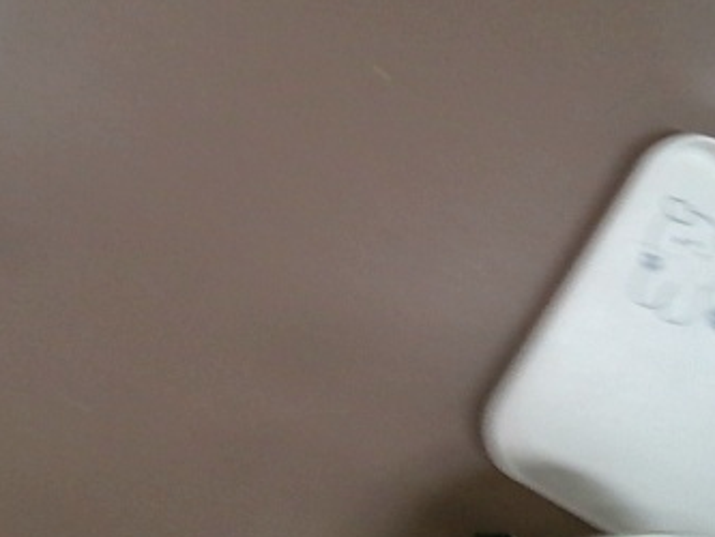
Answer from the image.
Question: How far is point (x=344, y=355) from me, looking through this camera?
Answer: 464 mm.

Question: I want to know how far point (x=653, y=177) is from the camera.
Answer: 482 mm.

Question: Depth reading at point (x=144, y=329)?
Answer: 442 mm.

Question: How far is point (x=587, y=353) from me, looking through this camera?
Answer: 483 mm.

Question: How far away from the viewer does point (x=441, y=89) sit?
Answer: 459 mm.

